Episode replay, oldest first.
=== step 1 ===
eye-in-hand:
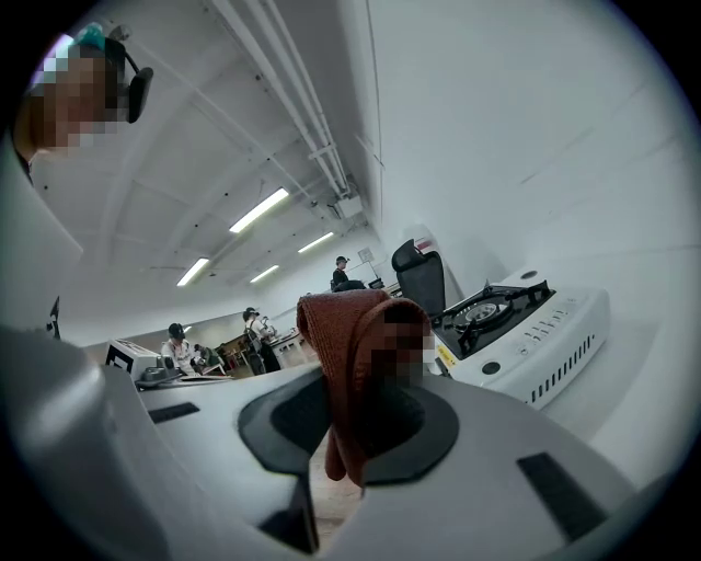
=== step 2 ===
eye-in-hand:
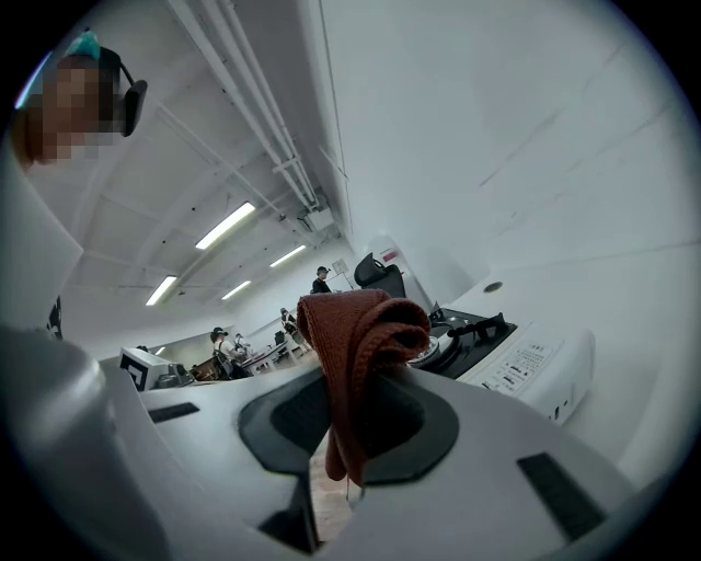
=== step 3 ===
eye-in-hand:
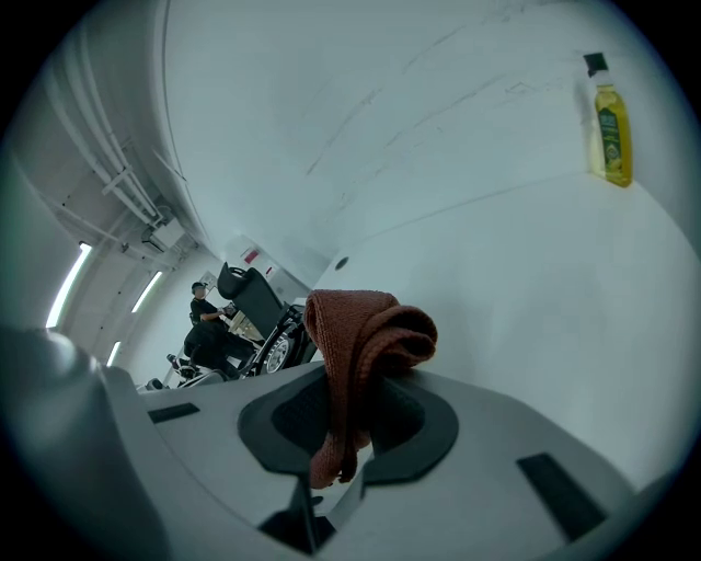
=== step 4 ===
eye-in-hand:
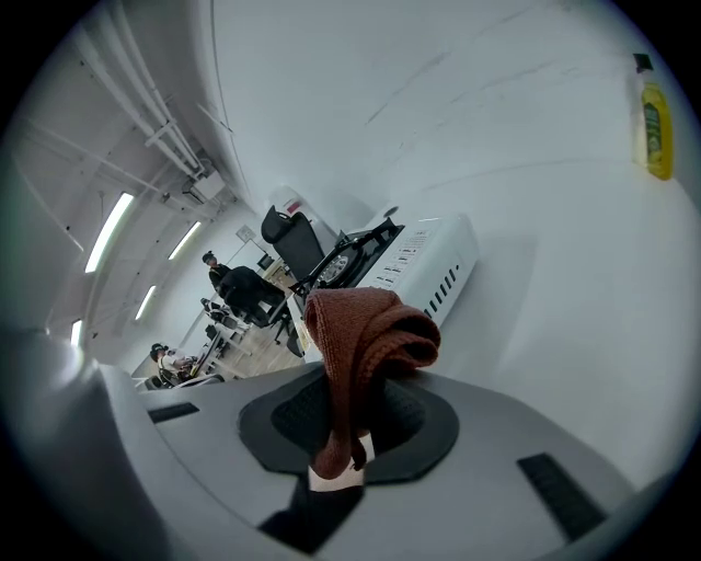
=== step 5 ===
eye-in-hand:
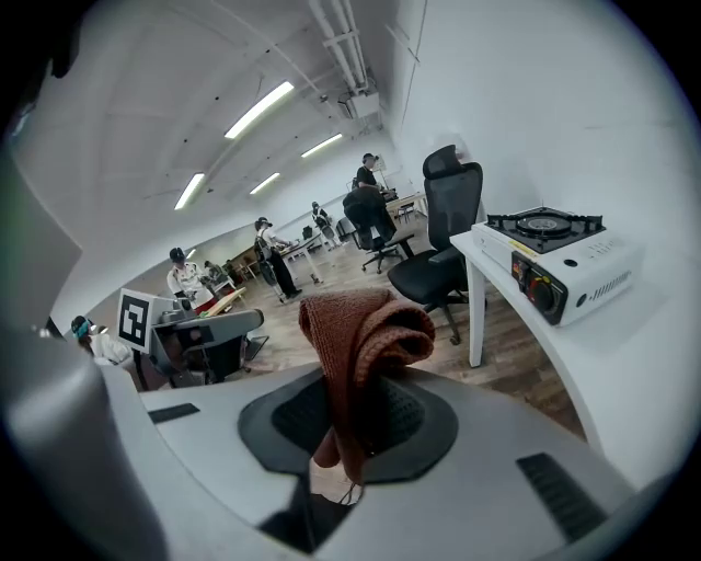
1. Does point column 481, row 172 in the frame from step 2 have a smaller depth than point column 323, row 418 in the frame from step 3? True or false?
False.
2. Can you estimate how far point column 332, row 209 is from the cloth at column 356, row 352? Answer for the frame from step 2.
About 4.51 m.
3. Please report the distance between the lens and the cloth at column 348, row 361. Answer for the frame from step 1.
About 0.08 m.
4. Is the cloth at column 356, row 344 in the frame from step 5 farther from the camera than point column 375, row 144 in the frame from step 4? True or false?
False.
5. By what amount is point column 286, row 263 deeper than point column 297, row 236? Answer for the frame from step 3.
About 0.44 m.
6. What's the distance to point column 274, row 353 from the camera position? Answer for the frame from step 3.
About 0.28 m.
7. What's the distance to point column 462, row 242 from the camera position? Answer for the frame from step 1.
About 1.01 m.
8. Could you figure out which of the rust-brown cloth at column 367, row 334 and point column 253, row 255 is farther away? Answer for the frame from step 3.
Point column 253, row 255.
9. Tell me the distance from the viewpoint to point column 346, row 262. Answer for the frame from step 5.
About 3.43 m.
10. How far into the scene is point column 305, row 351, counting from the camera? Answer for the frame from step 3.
About 0.23 m.
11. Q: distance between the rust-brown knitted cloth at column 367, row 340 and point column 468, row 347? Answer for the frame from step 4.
About 0.14 m.
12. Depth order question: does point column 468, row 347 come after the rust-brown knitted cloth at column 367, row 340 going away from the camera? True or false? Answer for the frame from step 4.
True.
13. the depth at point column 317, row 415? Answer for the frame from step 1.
About 0.07 m.
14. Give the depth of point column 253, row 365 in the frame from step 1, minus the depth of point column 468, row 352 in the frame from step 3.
2.19 m.
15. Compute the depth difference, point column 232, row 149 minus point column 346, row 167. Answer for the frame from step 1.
About -1.40 m.
